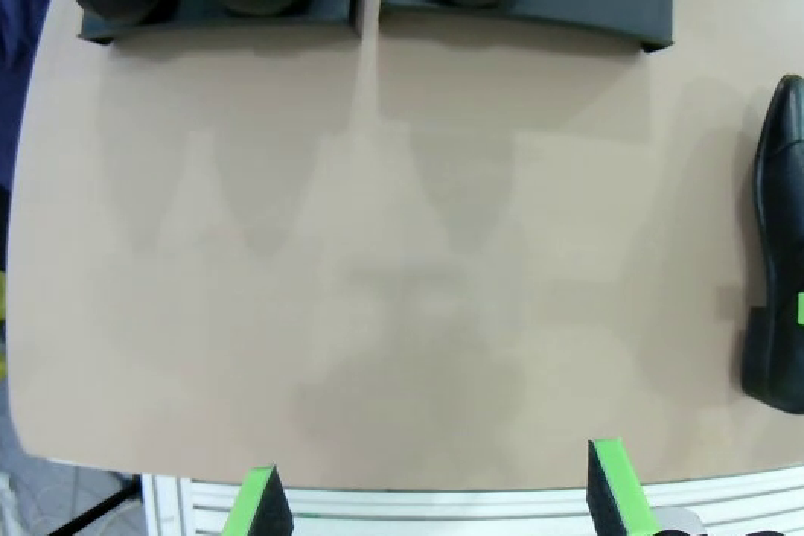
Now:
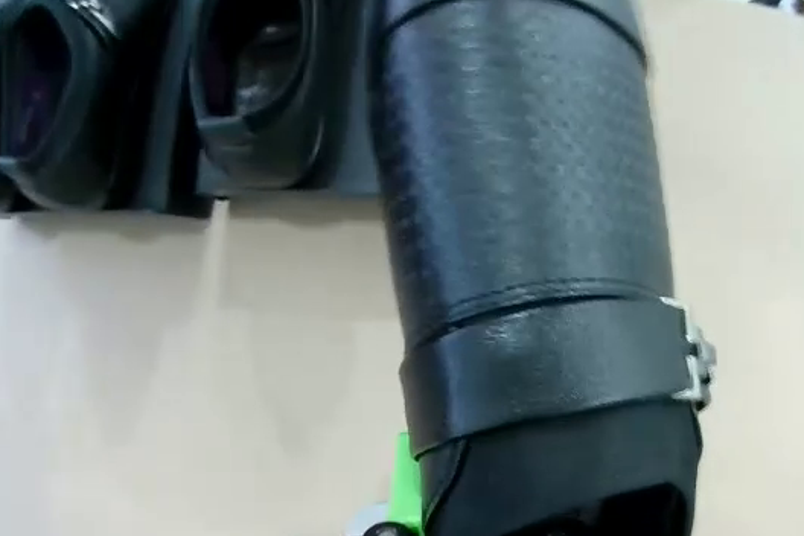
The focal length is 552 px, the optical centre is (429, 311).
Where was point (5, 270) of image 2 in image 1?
[101, 99]
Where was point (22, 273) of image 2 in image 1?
[126, 99]
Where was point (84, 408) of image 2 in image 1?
[221, 228]
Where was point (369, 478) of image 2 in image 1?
[531, 273]
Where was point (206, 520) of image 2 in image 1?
[371, 325]
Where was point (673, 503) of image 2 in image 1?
on the gripper
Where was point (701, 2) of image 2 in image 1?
out of view
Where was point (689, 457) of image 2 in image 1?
on the gripper
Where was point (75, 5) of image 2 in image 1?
out of view
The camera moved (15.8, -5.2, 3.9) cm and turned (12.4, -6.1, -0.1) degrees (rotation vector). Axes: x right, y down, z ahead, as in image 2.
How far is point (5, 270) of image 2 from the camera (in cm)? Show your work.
In image 1: (101, 99)
Lens distortion: too large to triangulate
Estimated depth ≈ 39.9 cm
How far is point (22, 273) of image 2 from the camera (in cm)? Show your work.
In image 1: (126, 99)
Lens distortion: too large to triangulate
Estimated depth ≈ 39.7 cm
